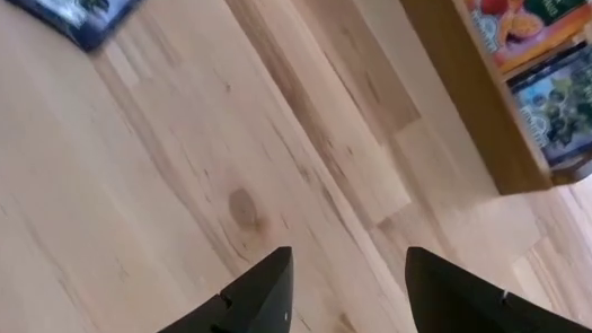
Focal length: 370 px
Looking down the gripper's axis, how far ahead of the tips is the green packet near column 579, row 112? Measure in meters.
0.161

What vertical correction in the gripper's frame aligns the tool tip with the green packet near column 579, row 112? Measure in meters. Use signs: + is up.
0.023

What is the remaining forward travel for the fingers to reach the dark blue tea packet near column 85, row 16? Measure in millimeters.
157

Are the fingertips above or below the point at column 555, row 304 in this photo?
above

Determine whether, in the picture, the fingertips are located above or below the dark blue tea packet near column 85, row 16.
below

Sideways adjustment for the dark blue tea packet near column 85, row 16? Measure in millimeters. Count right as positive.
-159

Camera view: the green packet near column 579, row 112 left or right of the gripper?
right

